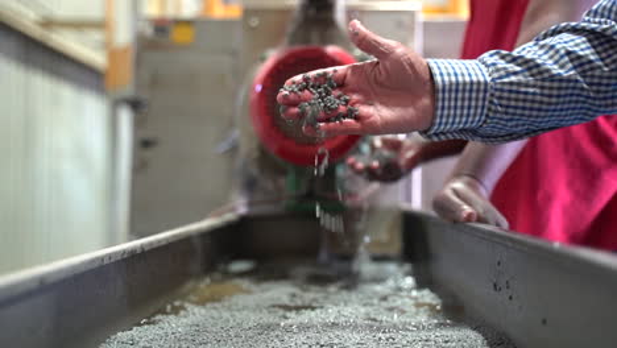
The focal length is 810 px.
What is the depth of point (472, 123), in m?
0.950
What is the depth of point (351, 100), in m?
0.956
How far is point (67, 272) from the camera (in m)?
0.837
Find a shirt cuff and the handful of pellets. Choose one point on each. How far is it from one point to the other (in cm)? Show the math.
Shirt cuff: at (458, 96), depth ≈ 92.9 cm
Handful of pellets: at (321, 99), depth ≈ 97.0 cm
Offset in the image plane ≈ 15.8 cm
Depth offset = 97.0 − 92.9 = 4.1 cm
Distance = √(offset in the image plane² + depth offset²) = √(15.8² + 4.1²) = 16.3 cm
